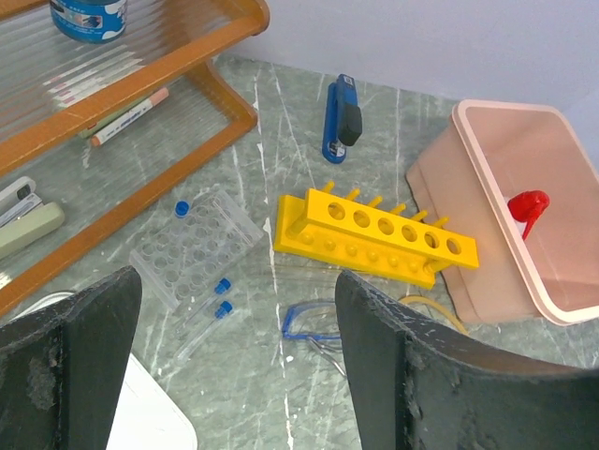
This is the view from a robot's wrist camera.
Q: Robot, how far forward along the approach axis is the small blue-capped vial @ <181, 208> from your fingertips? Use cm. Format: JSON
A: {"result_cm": 18.7}
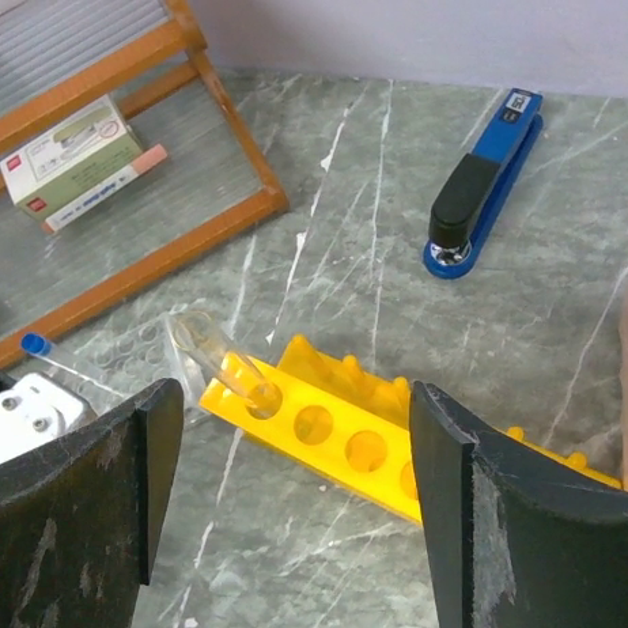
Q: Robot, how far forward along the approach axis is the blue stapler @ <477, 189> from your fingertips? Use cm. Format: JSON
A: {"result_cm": 23.5}
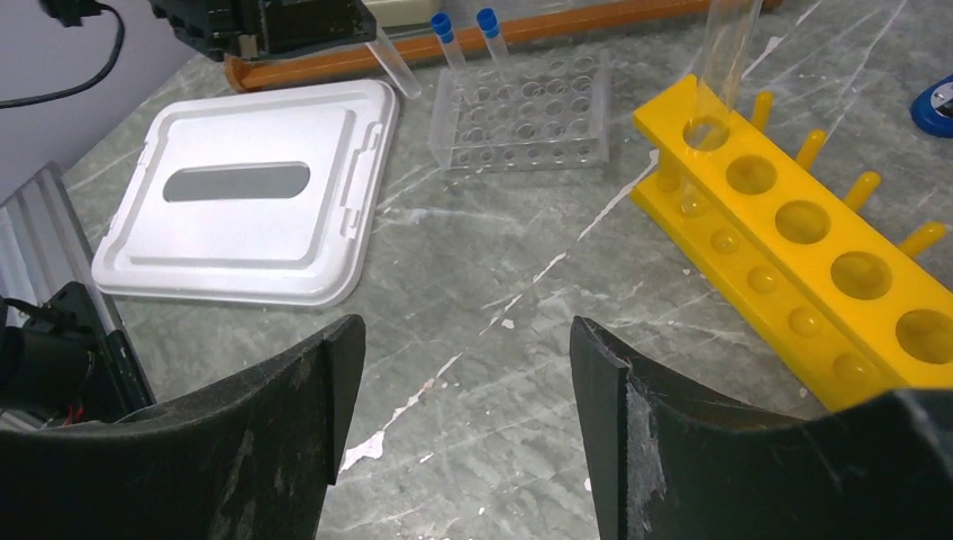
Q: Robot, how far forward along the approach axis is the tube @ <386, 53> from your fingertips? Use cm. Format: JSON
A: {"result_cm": 22.4}
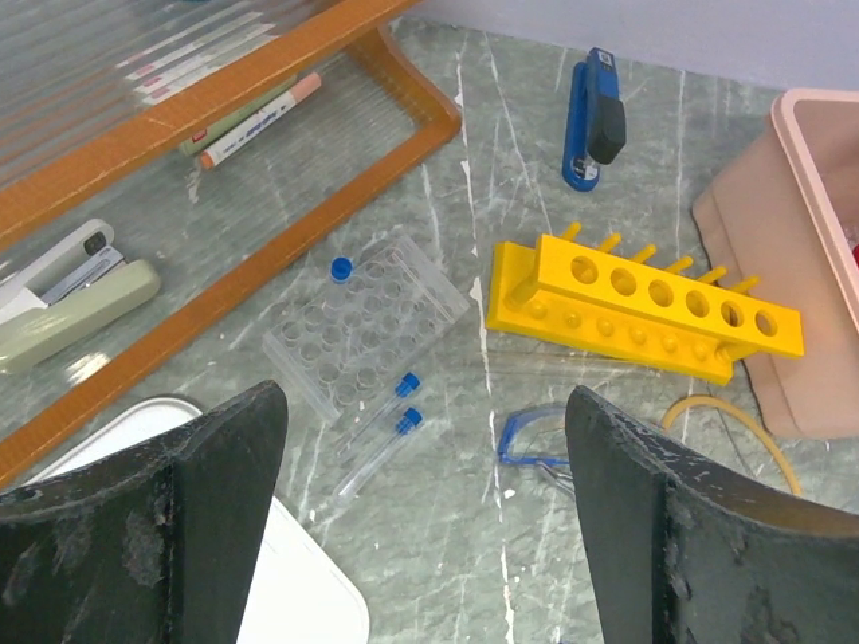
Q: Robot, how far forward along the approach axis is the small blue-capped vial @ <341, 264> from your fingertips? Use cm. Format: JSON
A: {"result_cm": 18.1}
